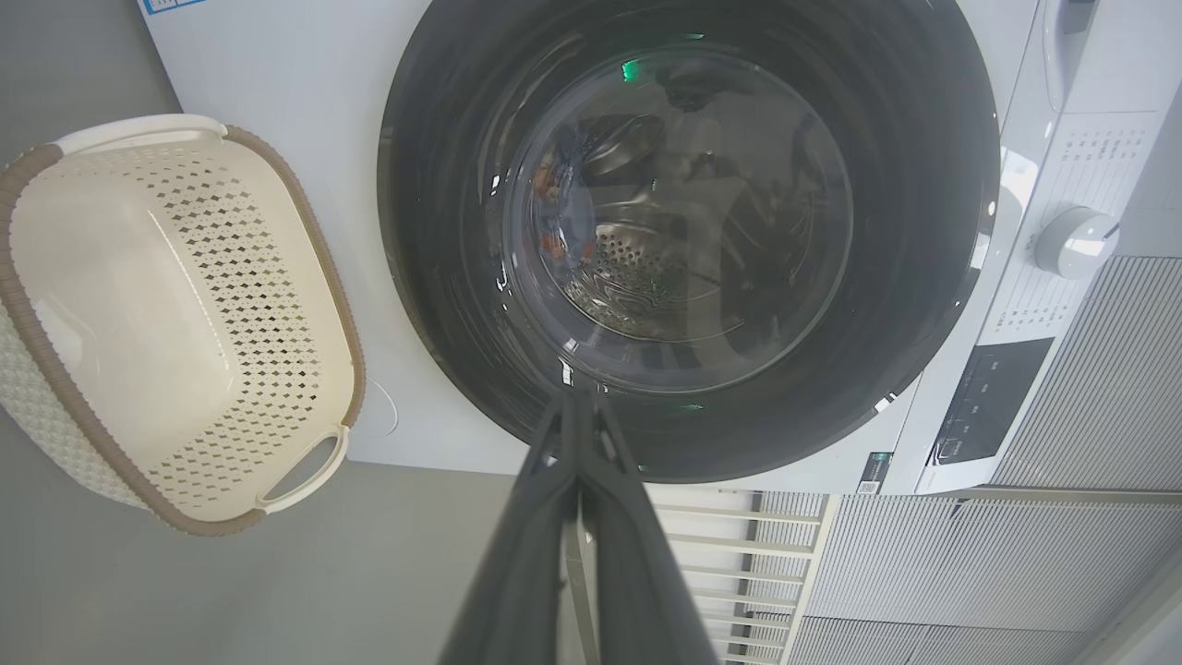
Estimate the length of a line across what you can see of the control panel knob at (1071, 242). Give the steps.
True size ≈ 5.2 cm
Edges: (1055, 274), (1089, 208)
Size in the image = √((1089 − 1055)² + (274 − 208)²) = 74 px
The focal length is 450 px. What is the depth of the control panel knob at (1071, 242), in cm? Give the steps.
Distance from the camera = focal length × true size ÷ size in the image = 450 × 5.2 ÷ 74 = 31.6 cm
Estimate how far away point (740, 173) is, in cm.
36.5
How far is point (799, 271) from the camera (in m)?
0.374
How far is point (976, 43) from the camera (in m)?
0.260
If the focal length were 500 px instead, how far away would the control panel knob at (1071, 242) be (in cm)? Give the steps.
Distance from the camera = focal length × true size ÷ size in the image = 500 × 5.2 ÷ 74 = 35.1 cm
